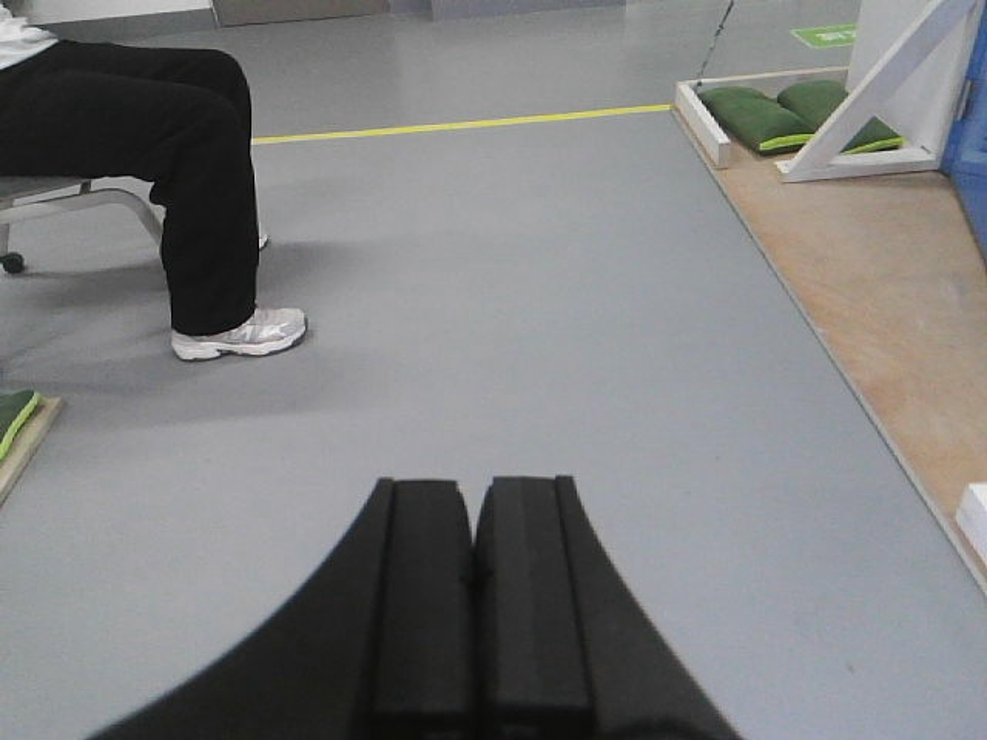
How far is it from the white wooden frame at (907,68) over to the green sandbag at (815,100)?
About 43.4 centimeters.
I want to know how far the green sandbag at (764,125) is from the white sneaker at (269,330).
About 151.7 centimeters.
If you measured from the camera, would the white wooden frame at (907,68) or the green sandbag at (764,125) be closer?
The white wooden frame.
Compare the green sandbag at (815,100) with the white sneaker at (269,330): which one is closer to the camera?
The white sneaker.
